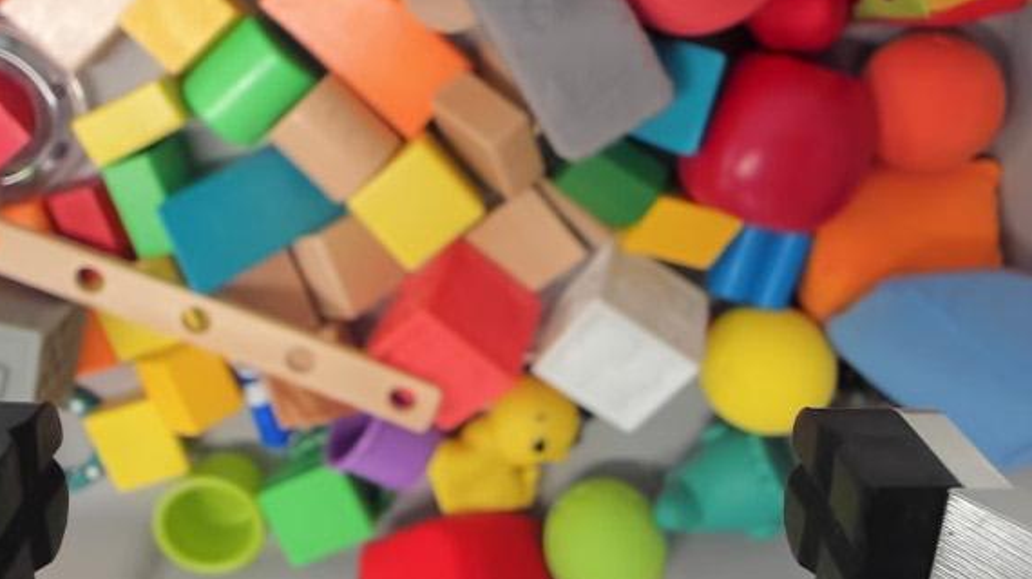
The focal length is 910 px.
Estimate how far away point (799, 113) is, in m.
0.370
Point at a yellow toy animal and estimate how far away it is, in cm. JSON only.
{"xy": [504, 446], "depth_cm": 45.3}
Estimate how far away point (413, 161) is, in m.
0.402
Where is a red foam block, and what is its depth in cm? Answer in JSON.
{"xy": [455, 570], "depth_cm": 43.6}
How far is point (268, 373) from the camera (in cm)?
45.6
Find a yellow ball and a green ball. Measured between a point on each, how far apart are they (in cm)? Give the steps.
Yellow ball: pixel (768, 368), depth ≈ 42.1 cm
Green ball: pixel (603, 541), depth ≈ 45.3 cm
Offset across the image ≈ 11.6 cm
Depth offset = 45.3 − 42.1 = 3.2 cm
Straight-line distance = √(offset across the image² + depth offset²) = √(11.6² + 3.2²) = 12.0 cm
